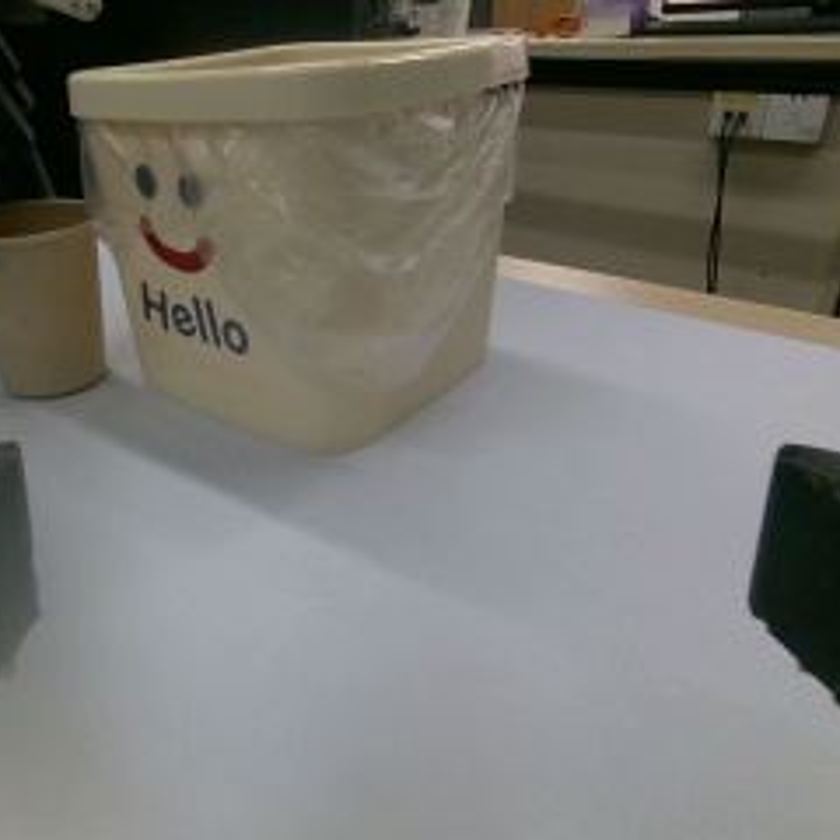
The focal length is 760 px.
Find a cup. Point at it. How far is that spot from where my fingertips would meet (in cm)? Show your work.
Where the fingertips would meet: at (380, 477), depth ≈ 11.2 cm
Cup: at (29, 288), depth ≈ 33.2 cm
Ahead = object depth - fingertip depth = 33.2 - 11.2 = 22.0 cm
Right of the fingertips ≈ -13.6 cm
Down from the fingertips ≈ -6.7 cm
Distance = √(ahead² + right² + down²) = √(22.0² + (-13.6)² + (-6.7)²) = 26.7 cm
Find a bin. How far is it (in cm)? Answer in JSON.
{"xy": [299, 166], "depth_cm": 25.4}
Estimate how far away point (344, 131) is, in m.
0.252
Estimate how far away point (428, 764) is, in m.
0.186
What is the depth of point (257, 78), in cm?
24.3
